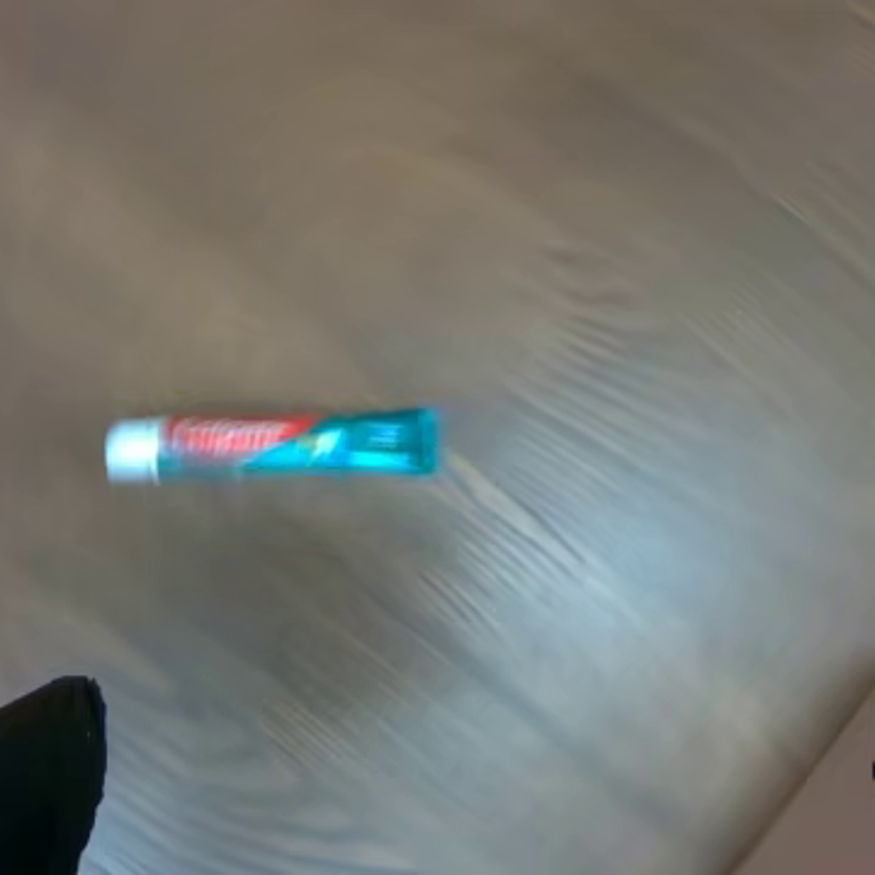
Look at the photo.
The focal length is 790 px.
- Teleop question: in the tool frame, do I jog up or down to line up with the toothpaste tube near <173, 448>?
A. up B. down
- B
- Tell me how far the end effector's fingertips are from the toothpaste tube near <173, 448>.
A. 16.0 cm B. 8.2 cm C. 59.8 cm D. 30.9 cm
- D
